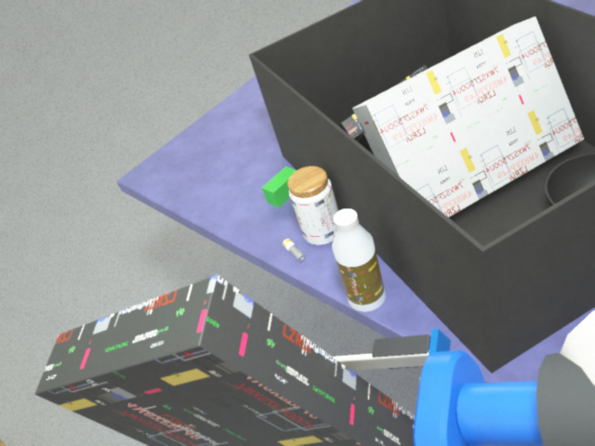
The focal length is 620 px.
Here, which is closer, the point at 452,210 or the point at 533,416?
the point at 533,416

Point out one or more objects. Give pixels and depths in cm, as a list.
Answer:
- jar (313, 203): 93.3 cm
- box (473, 119): 92.4 cm
- battery (294, 250): 98.5 cm
- bottle (357, 262): 81.2 cm

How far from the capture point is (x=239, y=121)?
133.1cm

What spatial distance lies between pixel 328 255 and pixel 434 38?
51.8cm

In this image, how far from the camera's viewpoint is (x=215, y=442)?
55.3 cm

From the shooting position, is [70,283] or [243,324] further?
[70,283]

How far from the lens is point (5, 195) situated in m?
2.56

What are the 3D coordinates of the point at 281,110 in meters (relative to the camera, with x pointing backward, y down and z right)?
(-1.042, -0.189, -0.027)

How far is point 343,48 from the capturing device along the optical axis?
3.702 ft

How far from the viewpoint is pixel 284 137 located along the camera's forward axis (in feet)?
3.65

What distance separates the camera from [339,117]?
3.961ft

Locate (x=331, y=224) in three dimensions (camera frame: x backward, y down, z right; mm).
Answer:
(-970, 2, 53)

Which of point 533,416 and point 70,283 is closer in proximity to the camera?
point 533,416

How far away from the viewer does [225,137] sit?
4.265ft

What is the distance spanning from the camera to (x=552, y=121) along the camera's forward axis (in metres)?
0.96

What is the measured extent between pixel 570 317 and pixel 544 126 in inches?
12.61

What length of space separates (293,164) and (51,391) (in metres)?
0.72

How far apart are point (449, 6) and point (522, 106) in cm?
32.7
